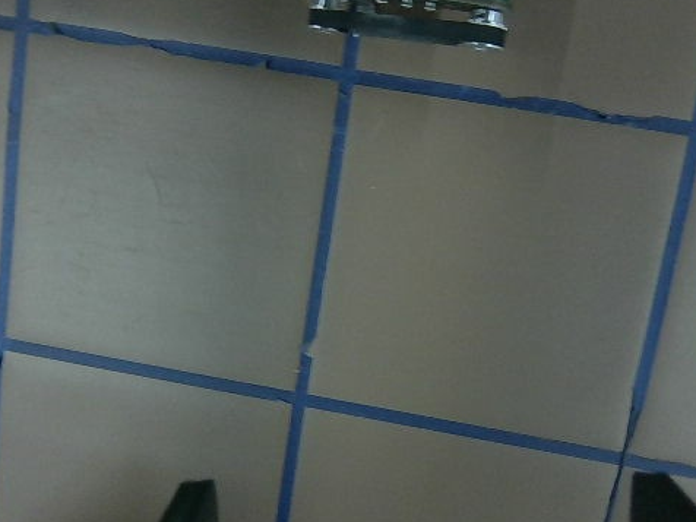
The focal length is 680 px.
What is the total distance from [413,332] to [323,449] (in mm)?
116

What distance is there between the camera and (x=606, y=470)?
0.497 meters

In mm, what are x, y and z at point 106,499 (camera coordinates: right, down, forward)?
(-193, 190, 551)

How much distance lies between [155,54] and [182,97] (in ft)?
0.115

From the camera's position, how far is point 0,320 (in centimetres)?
53.6

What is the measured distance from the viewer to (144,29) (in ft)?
1.586

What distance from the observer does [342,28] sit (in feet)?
1.384

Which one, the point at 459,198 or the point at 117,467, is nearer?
the point at 459,198

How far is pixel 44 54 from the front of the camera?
0.495m

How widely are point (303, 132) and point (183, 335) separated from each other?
179 mm

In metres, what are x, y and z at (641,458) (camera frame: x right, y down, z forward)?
(0.215, 0.145, 0.492)

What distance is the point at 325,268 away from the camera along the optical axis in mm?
497

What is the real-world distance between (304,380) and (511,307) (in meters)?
0.163

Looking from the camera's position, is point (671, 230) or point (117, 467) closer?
point (671, 230)

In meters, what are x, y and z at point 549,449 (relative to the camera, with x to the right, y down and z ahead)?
(0.149, 0.140, 0.499)

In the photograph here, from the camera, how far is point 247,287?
50.7 centimetres

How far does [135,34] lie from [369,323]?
0.879 ft

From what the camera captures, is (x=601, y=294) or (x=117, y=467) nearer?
(x=601, y=294)

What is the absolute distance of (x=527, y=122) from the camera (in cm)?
46.2

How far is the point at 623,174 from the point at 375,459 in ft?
0.908

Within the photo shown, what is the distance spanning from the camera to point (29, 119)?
1.657 ft
